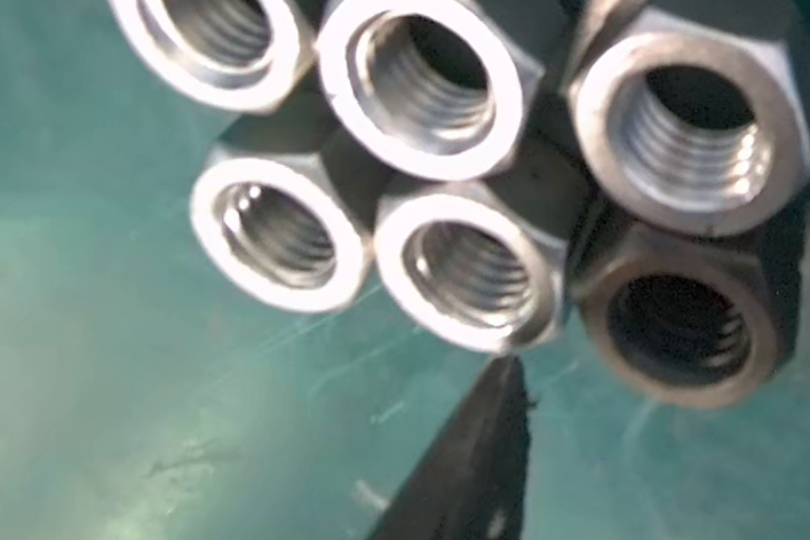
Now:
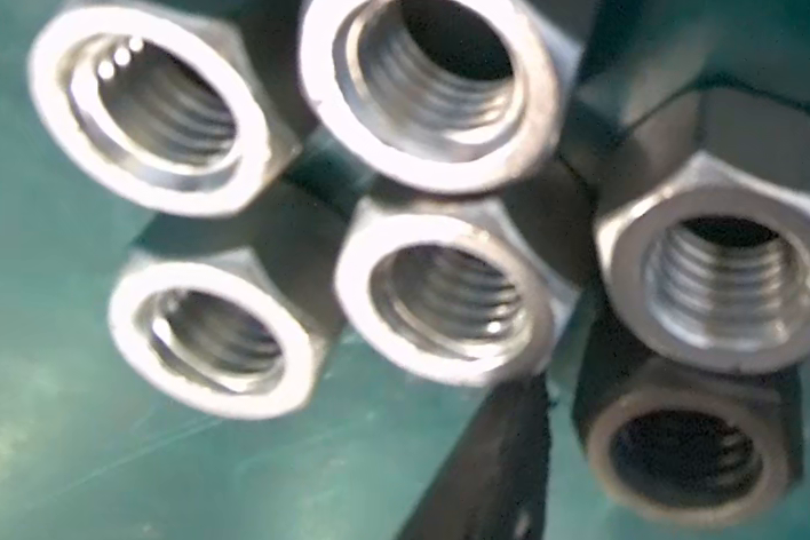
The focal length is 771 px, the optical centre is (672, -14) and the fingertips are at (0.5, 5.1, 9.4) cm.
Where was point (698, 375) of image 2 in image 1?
[678, 239]
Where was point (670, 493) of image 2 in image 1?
[671, 373]
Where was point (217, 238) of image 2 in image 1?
[280, 143]
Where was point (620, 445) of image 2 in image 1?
[618, 319]
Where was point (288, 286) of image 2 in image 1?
[344, 191]
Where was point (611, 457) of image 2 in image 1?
[611, 332]
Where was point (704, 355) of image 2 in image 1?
[679, 217]
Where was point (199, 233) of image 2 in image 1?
[253, 133]
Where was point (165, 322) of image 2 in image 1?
[236, 214]
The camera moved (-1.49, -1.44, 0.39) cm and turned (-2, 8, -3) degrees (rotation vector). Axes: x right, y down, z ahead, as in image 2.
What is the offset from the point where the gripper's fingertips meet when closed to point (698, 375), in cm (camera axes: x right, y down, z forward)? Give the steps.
Match in image 1: (678, 239)
Lens distortion: small
With the camera's turn undone = (678, 239) rotated by (2, -8, 3) degrees = (558, 209)
Shift in y = 209 - 375 = -166 px
Pixels from centre = 209 - (-14) = 223 px
Depth = (focal length * move down - pixels from centre * move ahead) / shift = (771 * (-1.44) - 223 * 0.39) / (-166) = (-1110.24 - 86.97) / (-166) = -1197.21 / (-166) = 7.2 cm
Right of the camera ≈ 0.2 cm
Down from the camera ≈ 3.4 cm
Offset = (right, down, depth) - fingertips = (0.2, 3.4, 7.2) - (0.5, 5.1, 9.4) = (-0.3, -1.7, -2.2) cm
If I closed now, would that point be between the fingertips? no
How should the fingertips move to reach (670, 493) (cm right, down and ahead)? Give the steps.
Match in image 1: (671, 373)
Lens distortion: small
With the camera's turn undone = (671, 373) rotated by (2, -8, 3) degrees = (544, 341)
Shift in y = 341 - 493 = -152 px
Pixels from centre = 341 - (-14) = 355 px
Depth = (focal length * move down - pixels from centre * move ahead) / shift = (771 * (-1.44) - 355 * 0.39) / (-152) = (-1110.24 - 138.45) / (-152) = -1248.69 / (-152) = 8.2 cm
Right of the camera ≈ 0.0 cm
Down from the camera ≈ 5.1 cm
Offset = (right, down, depth) - fingertips = (0.0, 5.1, 8.2) - (0.5, 5.1, 9.4) = (-0.5, 0.0, -1.2) cm
If I closed now, would that point be between the fingertips? yes
